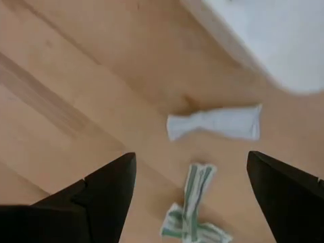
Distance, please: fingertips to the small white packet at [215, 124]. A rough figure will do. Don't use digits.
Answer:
Ninety-four millimetres
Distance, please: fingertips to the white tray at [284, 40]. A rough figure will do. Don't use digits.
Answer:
One hundred thirty-nine millimetres
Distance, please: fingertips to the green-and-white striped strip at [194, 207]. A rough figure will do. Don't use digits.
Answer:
One hundred twenty-seven millimetres
